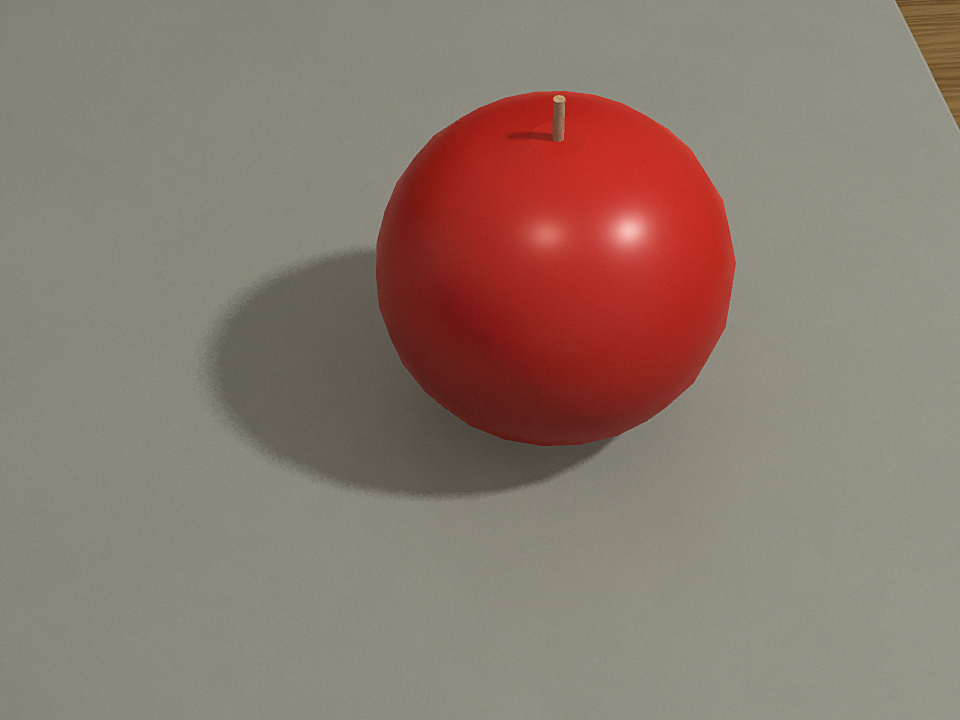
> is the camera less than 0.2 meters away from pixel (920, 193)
no
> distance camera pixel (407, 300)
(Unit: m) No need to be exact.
0.32 meters
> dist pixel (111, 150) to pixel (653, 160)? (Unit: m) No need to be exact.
0.19 meters
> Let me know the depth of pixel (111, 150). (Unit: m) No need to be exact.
0.43 meters
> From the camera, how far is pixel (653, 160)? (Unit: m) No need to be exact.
0.31 meters
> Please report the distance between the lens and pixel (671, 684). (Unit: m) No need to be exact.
0.31 meters
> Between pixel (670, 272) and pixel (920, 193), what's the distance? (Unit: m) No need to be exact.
0.14 meters
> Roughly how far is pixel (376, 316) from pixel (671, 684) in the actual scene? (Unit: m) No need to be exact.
0.13 meters
